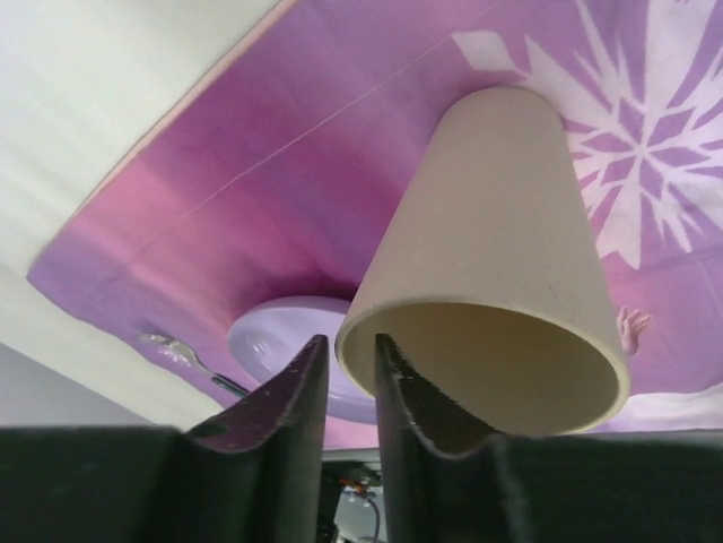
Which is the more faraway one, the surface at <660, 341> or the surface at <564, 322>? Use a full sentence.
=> In this photo, of the surface at <660, 341> and the surface at <564, 322>, the more distant one is the surface at <660, 341>.
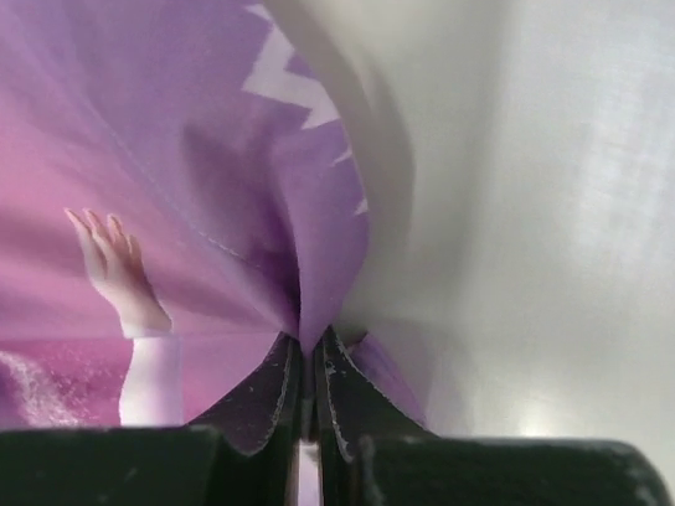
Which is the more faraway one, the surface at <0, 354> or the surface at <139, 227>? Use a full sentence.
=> In this photo, of the surface at <0, 354> and the surface at <139, 227>, the more distant one is the surface at <0, 354>.
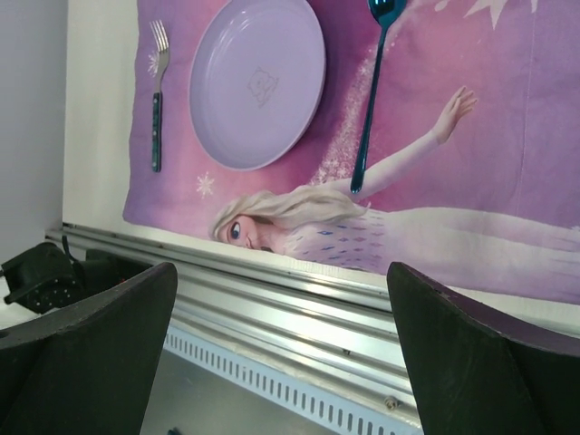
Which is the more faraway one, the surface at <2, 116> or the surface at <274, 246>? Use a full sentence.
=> In this photo, of the surface at <2, 116> and the surface at <274, 246>, the more distant one is the surface at <2, 116>.
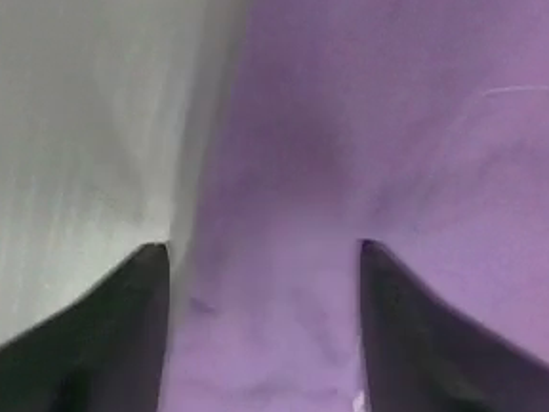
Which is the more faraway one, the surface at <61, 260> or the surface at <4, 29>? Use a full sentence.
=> In this photo, of the surface at <61, 260> and the surface at <4, 29>, the more distant one is the surface at <61, 260>.
